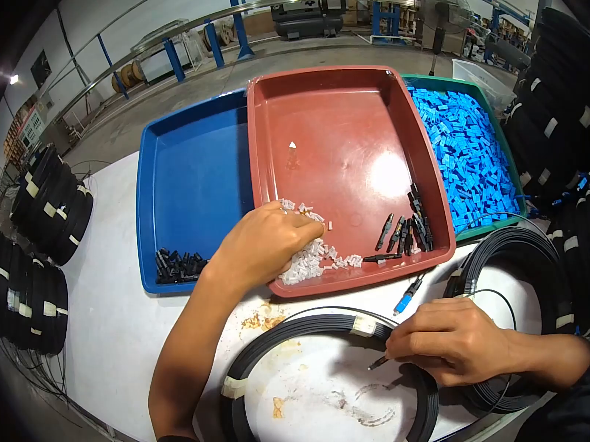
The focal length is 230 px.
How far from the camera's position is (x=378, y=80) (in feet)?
1.155

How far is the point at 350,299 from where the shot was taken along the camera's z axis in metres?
0.293

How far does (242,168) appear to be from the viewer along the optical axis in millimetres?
352

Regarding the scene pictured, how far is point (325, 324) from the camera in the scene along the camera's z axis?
9.49 inches

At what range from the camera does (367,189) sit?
33.5 cm

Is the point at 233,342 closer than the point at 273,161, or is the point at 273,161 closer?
the point at 233,342

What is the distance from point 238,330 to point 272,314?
0.182 feet

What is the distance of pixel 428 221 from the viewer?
11.97 inches

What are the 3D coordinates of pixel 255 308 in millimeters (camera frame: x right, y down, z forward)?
(-57, 123, 302)

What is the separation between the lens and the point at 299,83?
1.147 ft

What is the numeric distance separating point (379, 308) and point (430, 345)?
0.148 meters

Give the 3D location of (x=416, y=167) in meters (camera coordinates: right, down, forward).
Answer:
(0.190, -0.085, 0.316)

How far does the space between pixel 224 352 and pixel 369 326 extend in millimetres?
202

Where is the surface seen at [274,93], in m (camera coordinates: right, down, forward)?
(-0.041, -0.227, 0.360)

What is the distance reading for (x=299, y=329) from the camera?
24.1cm

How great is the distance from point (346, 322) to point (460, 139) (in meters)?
0.374

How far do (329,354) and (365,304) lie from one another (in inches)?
3.34

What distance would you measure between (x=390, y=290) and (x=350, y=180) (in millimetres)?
175

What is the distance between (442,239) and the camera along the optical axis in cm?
27.8
